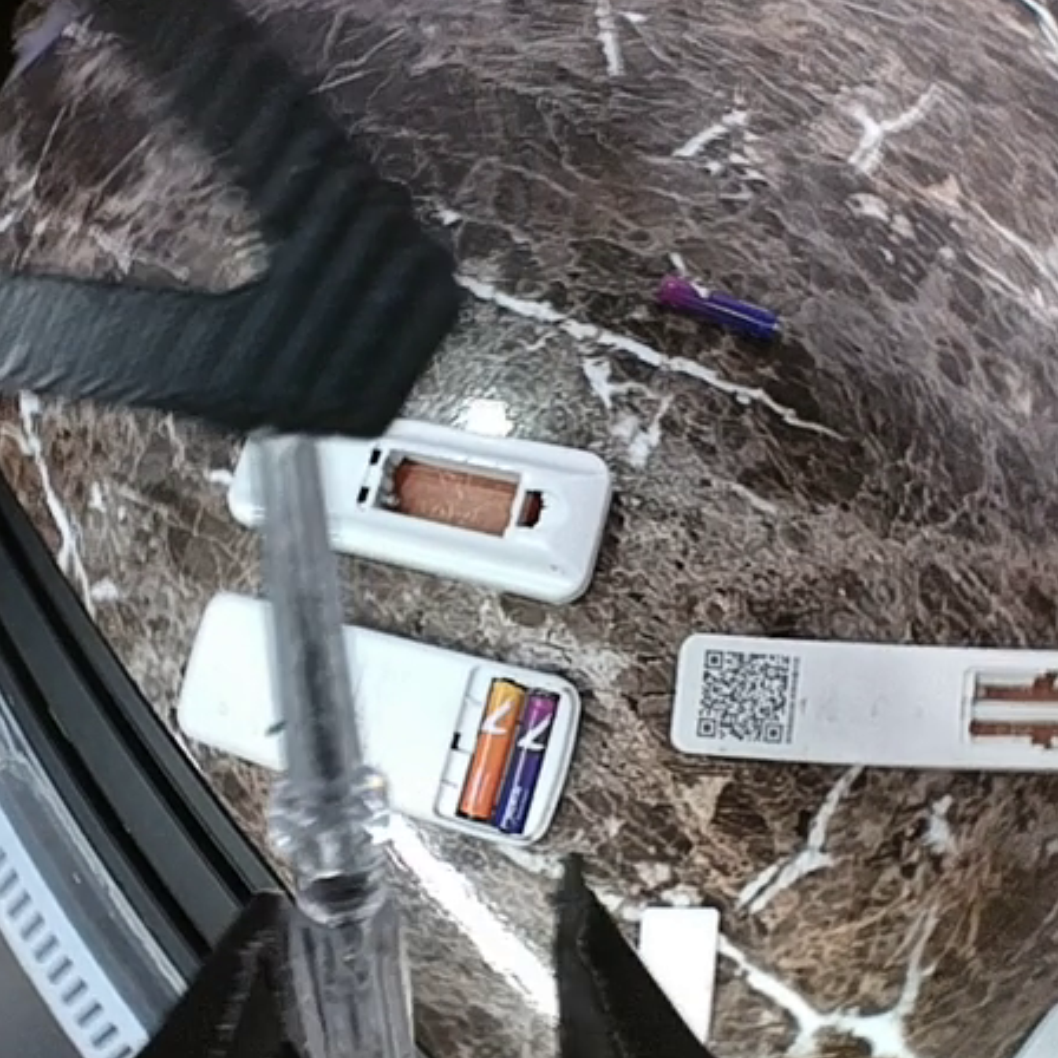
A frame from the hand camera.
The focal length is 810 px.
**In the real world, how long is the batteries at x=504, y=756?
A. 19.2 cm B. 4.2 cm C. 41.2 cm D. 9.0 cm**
B

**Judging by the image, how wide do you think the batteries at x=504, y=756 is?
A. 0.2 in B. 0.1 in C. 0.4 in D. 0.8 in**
D

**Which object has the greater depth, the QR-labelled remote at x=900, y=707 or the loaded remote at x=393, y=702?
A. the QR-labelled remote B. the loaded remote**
B

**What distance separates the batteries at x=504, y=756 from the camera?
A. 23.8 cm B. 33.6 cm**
A

